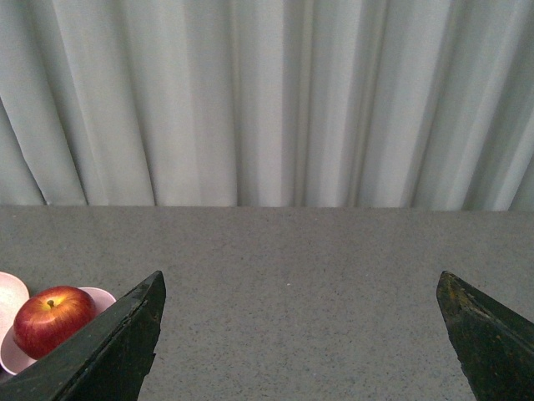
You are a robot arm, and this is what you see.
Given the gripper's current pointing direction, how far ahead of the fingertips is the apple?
Around 0.169m forward.
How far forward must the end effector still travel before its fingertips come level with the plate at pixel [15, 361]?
Something like 0.151m.
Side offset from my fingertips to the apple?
Roughly 0.235m to the left.
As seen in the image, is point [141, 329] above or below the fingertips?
Point [141, 329] appears below the fingertips in the image.
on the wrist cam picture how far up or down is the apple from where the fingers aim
Just 0.207m down.
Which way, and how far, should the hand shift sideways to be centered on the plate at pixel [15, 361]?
Should be 0.286m to the left.
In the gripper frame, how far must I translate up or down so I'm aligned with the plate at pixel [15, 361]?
0.262m down in the tool frame.
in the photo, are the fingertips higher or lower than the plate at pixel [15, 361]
The fingertips are higher in the photo.
